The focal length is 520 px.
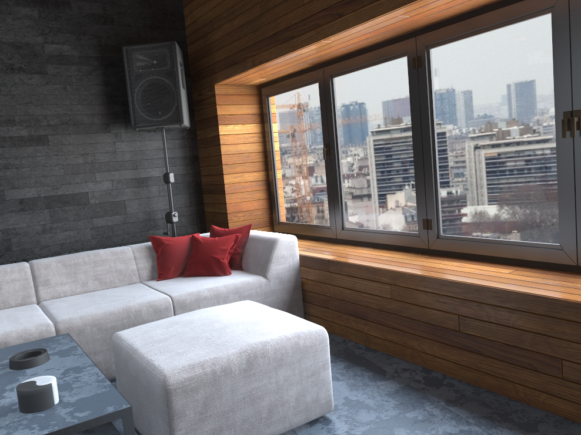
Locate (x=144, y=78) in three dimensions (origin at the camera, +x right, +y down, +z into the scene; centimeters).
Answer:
(-122, -116, 436)

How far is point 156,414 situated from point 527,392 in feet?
5.42

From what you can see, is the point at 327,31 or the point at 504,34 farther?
the point at 327,31

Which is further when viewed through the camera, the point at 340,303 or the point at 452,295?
the point at 340,303

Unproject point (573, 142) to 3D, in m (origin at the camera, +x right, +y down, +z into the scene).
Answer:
(1.37, -0.36, 2.52)

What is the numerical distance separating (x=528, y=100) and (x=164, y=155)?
3.01 m

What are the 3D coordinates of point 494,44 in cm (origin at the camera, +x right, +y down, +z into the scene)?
(111, -94, 282)

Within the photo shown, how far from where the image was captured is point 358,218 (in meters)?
3.95

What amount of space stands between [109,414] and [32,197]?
3124 mm

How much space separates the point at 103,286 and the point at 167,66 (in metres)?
1.89

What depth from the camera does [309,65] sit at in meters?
4.10

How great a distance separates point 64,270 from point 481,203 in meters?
2.76

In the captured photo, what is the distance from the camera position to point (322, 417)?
2448 millimetres

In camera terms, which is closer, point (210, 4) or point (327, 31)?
point (327, 31)

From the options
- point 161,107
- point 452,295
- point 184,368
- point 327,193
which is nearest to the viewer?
point 184,368

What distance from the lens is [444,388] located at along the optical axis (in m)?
2.64

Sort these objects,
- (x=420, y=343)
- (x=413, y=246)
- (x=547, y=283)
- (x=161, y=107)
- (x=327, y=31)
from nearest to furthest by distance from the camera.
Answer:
(x=547, y=283), (x=420, y=343), (x=327, y=31), (x=413, y=246), (x=161, y=107)

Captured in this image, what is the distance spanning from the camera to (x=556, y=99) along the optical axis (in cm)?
257

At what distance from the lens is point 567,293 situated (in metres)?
2.27

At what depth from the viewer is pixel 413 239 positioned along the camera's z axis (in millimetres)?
3477

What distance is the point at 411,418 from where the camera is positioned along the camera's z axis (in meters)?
2.36

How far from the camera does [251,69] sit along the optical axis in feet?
13.4

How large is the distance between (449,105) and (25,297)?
2950mm
